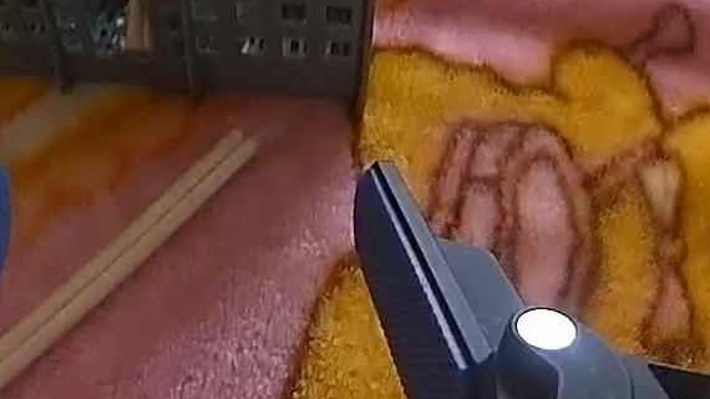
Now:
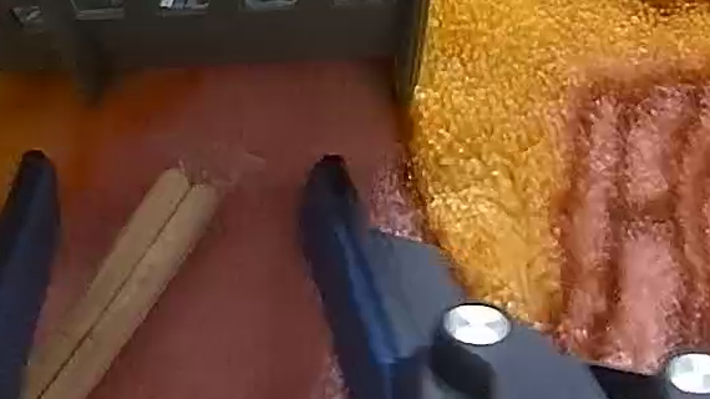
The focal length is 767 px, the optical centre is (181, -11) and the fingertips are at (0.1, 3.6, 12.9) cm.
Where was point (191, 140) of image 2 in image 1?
[245, 119]
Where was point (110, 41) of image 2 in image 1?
[210, 69]
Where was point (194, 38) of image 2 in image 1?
[254, 71]
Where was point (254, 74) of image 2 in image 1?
[282, 96]
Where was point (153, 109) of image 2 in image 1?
[227, 107]
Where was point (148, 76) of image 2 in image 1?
[226, 93]
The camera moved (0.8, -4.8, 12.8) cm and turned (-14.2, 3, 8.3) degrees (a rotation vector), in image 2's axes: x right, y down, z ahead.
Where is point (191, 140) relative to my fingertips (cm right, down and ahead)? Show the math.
Same point in image 1: (245, 119)
Lens distortion: small
Corrected for the turn = (245, 119) rotated by (14.2, -3, -8.3) degrees = (208, -79)
Shift in y = -79 - 140 = -219 px
Pixels from centre = -79 - (-11) = -68 px
Depth = (focal length · move down - pixels from centre · move ahead) / shift = (767 · (-4.8) - (-68) · 12.8) / (-219) = (-3681.6 - (-870.4)) / (-219) = -2811.2 / (-219) = 12.8 cm
Right of the camera = (x - centre x) · depth / focal length = (191 - 181) · 12.8 / 767 = 0.2 cm
Down from the camera = (y - centre y) · depth / focal length = (140 - (-11)) · 12.8 / 767 = 2.5 cm
From the fingertips = (right, down, depth) - fingertips = (0.2, 2.5, 12.8) - (0.1, 3.6, 12.9) = (0.1, -1.1, -0.1) cm
Would the fingertips close on that exact spot? maybe
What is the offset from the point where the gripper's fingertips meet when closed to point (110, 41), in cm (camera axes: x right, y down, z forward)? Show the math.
Same point in image 1: (210, 69)
Lens distortion: small
Corrected for the turn = (210, 69) rotated by (14.2, -3, -8.3) degrees = (167, -124)
Shift in y = -124 - 41 = -165 px
Pixels from centre = -124 - (-11) = -113 px
Depth = (focal length · move down - pixels from centre · move ahead) / shift = (767 · (-4.8) - (-113) · 12.8) / (-165) = (-3681.6 - (-1446.4)) / (-165) = -2235.2 / (-165) = 13.5 cm
Right of the camera = (x - centre x) · depth / focal length = (110 - 181) · 13.5 / 767 = -1.2 cm
Down from the camera = (y - centre y) · depth / focal length = (41 - (-11)) · 13.5 / 767 = 0.9 cm
From the fingertips = (right, down, depth) - fingertips = (-1.2, 0.9, 13.5) - (0.1, 3.6, 12.9) = (-1.3, -2.7, 0.6) cm
Would the fingertips close on that exact spot? no
